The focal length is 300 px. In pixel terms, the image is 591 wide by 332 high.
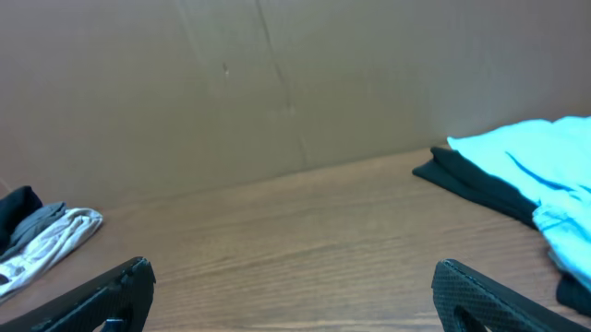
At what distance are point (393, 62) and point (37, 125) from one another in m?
0.803

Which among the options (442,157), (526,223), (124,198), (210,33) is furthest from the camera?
(124,198)

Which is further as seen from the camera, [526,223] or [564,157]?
[564,157]

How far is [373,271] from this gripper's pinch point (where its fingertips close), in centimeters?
28.6

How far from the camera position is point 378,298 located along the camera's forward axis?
12.39 inches

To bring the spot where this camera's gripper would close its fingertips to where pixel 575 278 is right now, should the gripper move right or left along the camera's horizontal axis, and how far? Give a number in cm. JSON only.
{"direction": "right", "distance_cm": 25.5}

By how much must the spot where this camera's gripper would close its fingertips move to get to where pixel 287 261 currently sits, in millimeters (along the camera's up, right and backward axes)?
(-97, -7, -313)

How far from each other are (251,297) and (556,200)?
0.354m

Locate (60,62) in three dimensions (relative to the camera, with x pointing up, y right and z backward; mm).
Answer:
(214, -485, -618)

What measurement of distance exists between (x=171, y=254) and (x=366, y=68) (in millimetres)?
482

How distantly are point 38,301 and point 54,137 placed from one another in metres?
0.390

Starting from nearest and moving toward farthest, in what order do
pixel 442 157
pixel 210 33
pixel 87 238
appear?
pixel 442 157, pixel 210 33, pixel 87 238

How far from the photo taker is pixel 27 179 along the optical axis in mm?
769

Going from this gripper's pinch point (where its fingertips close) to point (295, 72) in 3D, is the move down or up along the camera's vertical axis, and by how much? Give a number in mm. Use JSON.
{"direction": "up", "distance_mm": 213}

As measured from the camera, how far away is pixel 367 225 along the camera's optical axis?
431mm

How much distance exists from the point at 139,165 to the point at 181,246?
291 millimetres

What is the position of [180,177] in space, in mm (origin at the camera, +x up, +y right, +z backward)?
(-30, -266, -710)

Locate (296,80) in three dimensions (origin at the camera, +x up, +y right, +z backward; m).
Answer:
(0.164, 0.008, -0.584)

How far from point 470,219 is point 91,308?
419mm

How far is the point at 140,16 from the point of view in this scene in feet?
1.841

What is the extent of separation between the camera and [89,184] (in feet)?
2.478

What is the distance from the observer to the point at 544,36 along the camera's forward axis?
1.659 feet

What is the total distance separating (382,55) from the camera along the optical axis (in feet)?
1.797

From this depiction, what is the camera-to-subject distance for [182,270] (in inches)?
17.89

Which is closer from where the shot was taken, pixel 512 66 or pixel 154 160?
pixel 512 66

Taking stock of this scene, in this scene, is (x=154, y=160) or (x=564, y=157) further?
(x=154, y=160)

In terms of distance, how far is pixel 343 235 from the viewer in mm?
424
